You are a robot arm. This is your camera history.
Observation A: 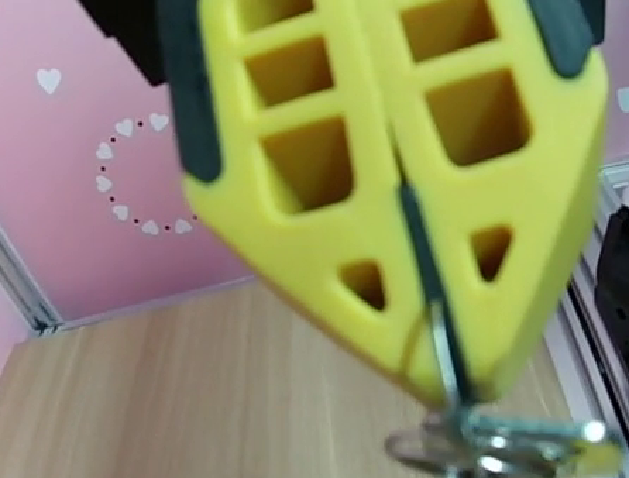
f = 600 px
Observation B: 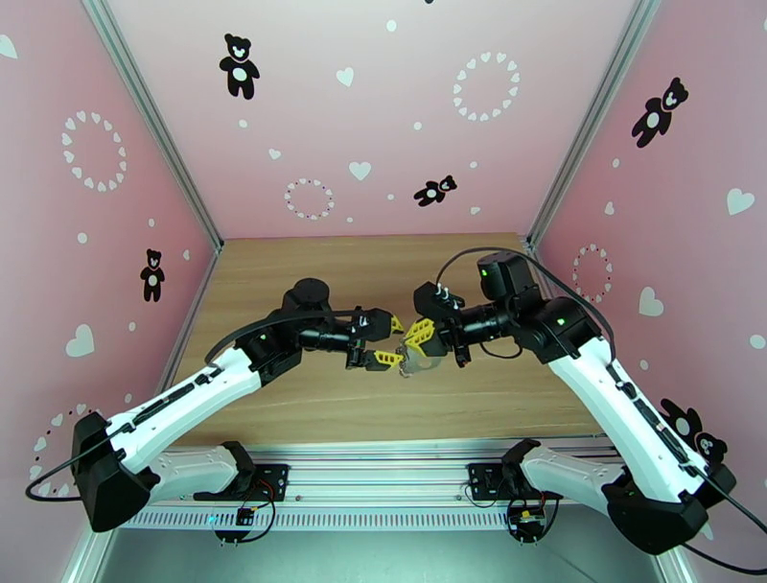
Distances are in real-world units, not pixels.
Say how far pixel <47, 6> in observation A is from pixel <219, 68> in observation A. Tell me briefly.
Best guess: 66.6 centimetres.

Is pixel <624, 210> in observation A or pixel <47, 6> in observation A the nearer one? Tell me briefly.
Pixel <624, 210> in observation A.

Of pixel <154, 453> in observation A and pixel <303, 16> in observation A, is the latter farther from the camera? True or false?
false

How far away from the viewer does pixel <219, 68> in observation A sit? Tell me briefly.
7.2 centimetres, roughly.

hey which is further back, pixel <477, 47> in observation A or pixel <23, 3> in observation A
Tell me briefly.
Farther: pixel <23, 3> in observation A

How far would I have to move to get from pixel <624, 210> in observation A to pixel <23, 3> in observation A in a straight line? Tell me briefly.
Around 67.0 centimetres.

